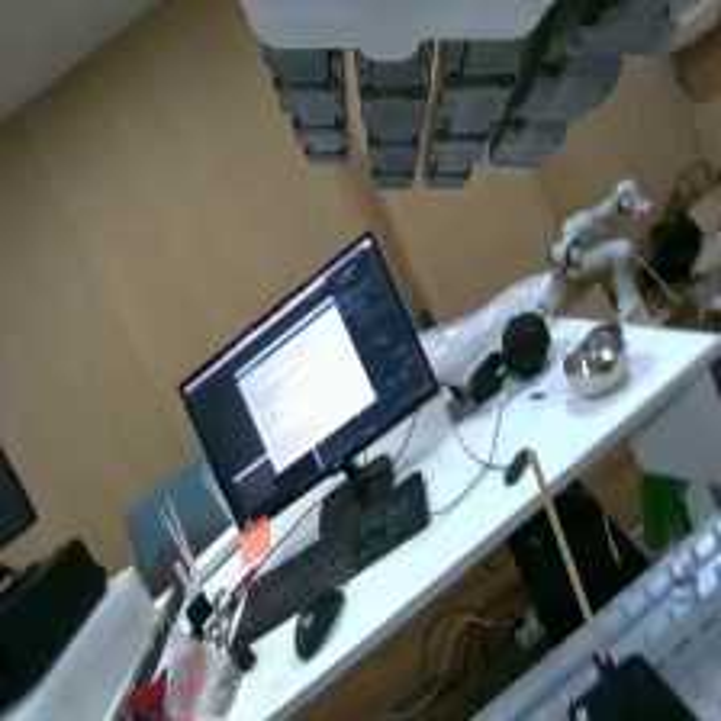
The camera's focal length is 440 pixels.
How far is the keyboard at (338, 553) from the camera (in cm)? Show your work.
Actual size ~ 43.3 cm
Edge pixels: (238, 621), (423, 498)
Apparent size = sqrt((423 - 238)**2 + (621 - 498)**2) = 222 px
Depth = focal length * actual size / apparent size = 440 * 43.3 / 222 = 85.8 cm
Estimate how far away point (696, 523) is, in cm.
94.0
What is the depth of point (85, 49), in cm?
237.2
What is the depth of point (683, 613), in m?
0.367
